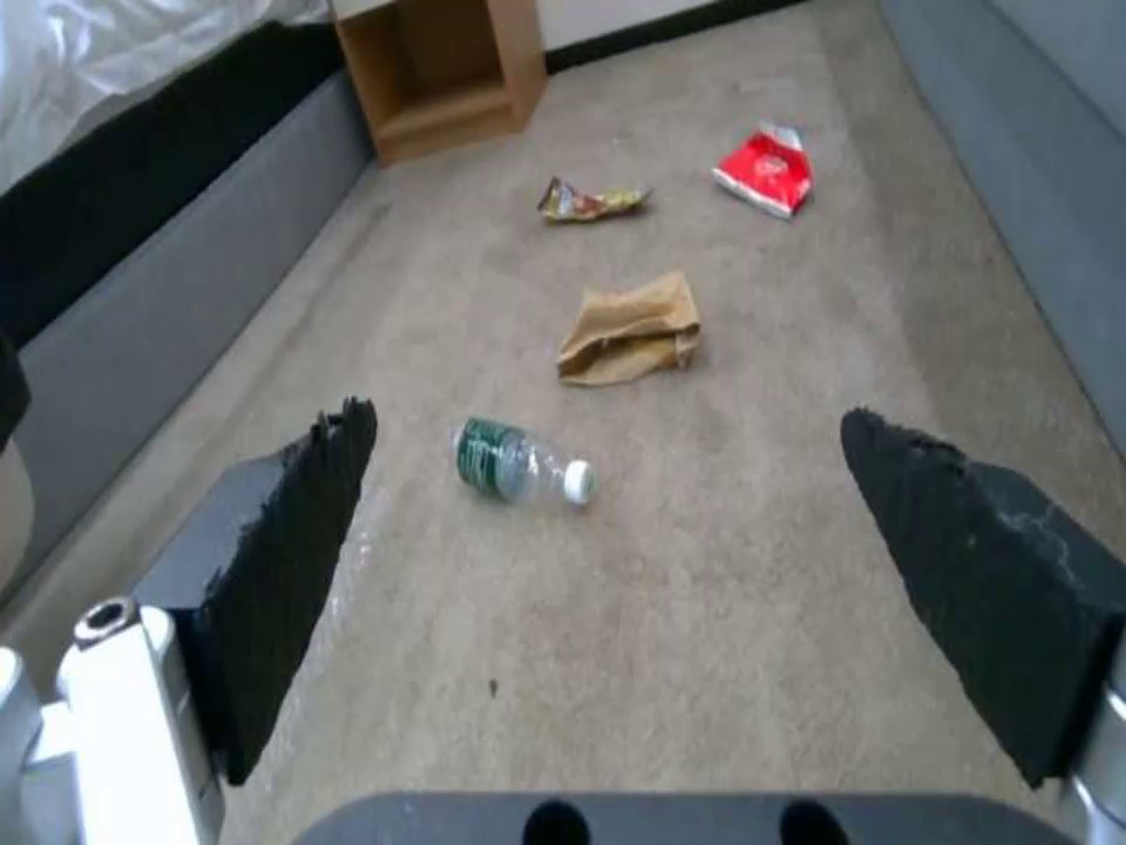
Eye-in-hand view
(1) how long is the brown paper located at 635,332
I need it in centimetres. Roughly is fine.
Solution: 17
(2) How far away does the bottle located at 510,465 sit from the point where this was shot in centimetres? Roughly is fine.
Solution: 60
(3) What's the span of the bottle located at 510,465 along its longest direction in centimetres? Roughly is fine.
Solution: 16
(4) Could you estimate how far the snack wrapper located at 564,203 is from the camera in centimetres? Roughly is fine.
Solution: 103
